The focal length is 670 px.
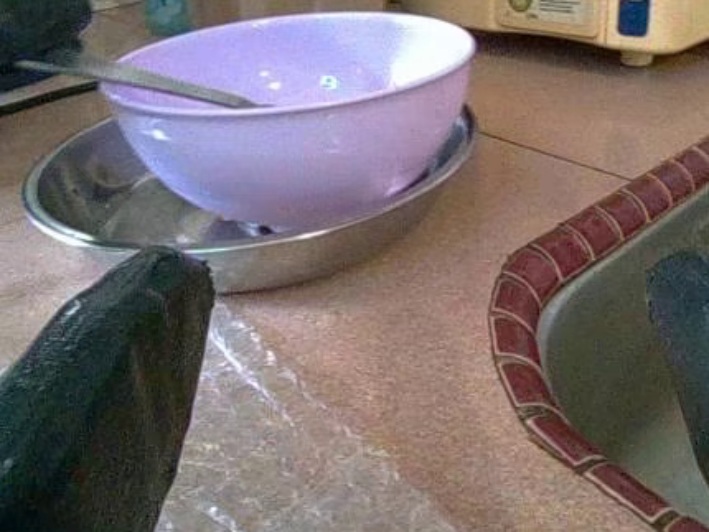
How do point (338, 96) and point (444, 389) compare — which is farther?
point (338, 96)

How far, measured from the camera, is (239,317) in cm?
22.6

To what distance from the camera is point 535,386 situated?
0.608 feet

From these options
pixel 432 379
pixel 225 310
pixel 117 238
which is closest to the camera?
pixel 432 379

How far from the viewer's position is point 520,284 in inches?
8.91

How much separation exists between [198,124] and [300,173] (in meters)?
0.037

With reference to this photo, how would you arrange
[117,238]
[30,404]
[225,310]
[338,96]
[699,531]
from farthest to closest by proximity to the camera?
[338,96] → [117,238] → [225,310] → [699,531] → [30,404]

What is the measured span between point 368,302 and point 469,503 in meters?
0.086

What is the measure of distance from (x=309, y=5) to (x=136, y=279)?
14.35 inches

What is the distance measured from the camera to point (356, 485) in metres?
0.161

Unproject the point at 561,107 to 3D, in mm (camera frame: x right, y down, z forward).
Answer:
(115, -88, 359)

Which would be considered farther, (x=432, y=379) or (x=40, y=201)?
(x=40, y=201)

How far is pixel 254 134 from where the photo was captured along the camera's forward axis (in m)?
0.212

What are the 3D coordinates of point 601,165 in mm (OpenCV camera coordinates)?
(113, -46, 297)

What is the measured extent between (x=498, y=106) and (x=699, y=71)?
0.130 metres

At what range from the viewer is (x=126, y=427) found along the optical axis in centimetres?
7.2

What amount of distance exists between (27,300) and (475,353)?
167 mm

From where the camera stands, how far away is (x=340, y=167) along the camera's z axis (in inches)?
8.75

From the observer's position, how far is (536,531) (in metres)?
0.145

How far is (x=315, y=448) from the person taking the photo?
0.172 metres

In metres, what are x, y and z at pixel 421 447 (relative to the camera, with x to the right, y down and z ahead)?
(0.017, 0.045, 0.169)

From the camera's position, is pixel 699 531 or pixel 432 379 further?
pixel 432 379
